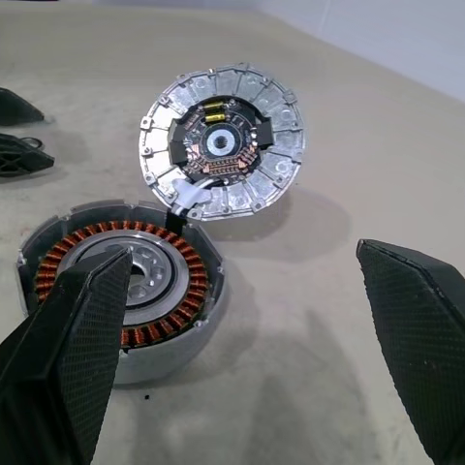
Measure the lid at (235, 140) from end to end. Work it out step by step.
Real span ≈ 9.1 cm
Edges: (140, 158), (302, 129)
Apparent span = √((302 − 140)² + (158 − 129)²) = 165 px
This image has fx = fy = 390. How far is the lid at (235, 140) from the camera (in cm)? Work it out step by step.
Depth = focal length × real span / apparent span = 390 × 9.1 / 165 = 21.5 cm
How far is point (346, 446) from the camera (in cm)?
14.8
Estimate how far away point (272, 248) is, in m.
0.231
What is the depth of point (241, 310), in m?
0.193
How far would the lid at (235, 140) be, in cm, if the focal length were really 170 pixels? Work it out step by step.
Depth = focal length × real span / apparent span = 170 × 9.1 / 165 = 9.4 cm
